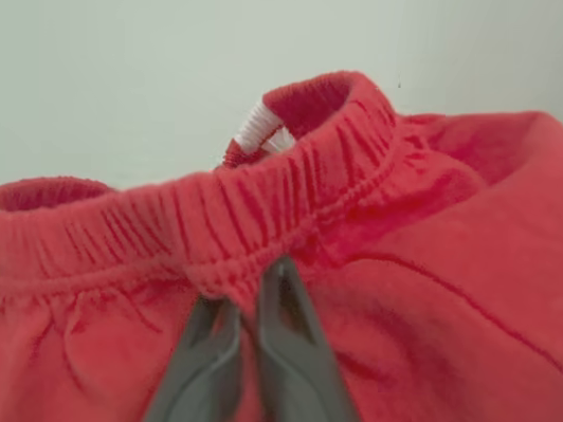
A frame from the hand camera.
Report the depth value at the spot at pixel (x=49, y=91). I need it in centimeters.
46.7 centimetres
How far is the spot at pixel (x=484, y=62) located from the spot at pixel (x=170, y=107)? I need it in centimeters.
54.1 centimetres
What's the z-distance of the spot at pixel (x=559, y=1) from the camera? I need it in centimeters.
89.8 centimetres
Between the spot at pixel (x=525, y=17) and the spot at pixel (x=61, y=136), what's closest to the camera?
The spot at pixel (x=61, y=136)
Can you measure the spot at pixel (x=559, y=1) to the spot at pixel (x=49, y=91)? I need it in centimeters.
83.3 centimetres
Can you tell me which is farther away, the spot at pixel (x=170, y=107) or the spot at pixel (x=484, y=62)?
The spot at pixel (x=484, y=62)
